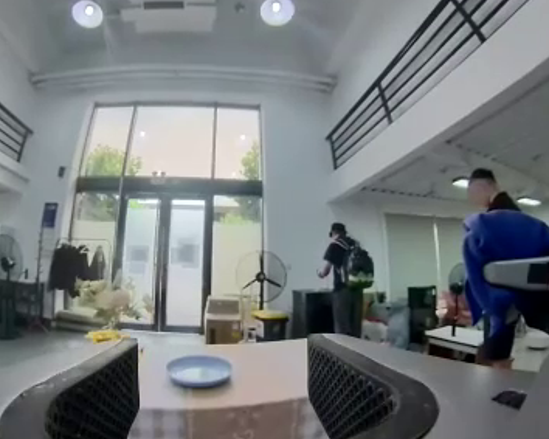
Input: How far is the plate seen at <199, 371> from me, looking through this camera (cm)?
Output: About 75.2 cm
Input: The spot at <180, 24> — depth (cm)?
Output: About 313.7 cm
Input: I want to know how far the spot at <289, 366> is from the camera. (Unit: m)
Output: About 0.867 m
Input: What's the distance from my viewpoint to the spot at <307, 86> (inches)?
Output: About 179.0 in
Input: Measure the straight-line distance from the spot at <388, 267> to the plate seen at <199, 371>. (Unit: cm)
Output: About 452.6 cm
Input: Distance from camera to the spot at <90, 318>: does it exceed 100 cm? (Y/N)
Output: Y
